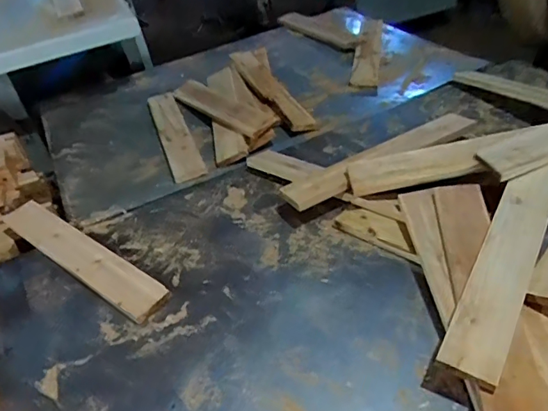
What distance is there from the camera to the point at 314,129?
1.38 meters

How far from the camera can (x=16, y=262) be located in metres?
1.08

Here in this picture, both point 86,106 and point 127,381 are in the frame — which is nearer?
point 127,381

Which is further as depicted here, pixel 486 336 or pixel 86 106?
pixel 86 106

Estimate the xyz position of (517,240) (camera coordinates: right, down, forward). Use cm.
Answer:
(42.0, 6.0, 83.8)

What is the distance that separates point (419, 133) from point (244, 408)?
0.76 metres

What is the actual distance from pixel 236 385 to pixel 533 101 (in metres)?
0.93

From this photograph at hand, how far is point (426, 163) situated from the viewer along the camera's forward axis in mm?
1025

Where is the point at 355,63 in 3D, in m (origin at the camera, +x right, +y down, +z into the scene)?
(0.285, -0.495, 1.695)

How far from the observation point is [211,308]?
89.9cm

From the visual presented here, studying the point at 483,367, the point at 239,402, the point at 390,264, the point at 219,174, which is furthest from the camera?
the point at 219,174

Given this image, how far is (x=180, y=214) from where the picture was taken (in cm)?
113.4

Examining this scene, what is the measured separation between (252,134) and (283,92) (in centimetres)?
28.0

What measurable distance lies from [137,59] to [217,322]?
1.71 metres

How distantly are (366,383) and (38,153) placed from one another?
2272 mm

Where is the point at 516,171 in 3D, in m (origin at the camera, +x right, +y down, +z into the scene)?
(0.449, -0.062, 0.899)

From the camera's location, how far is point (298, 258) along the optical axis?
3.190 feet

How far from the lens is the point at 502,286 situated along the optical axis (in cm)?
77.2

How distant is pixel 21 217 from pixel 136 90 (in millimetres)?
792

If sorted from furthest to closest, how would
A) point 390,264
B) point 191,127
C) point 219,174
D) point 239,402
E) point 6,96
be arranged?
point 6,96
point 191,127
point 219,174
point 390,264
point 239,402

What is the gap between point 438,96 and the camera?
1.37 m

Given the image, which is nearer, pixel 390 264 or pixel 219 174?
pixel 390 264

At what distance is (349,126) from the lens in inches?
53.32
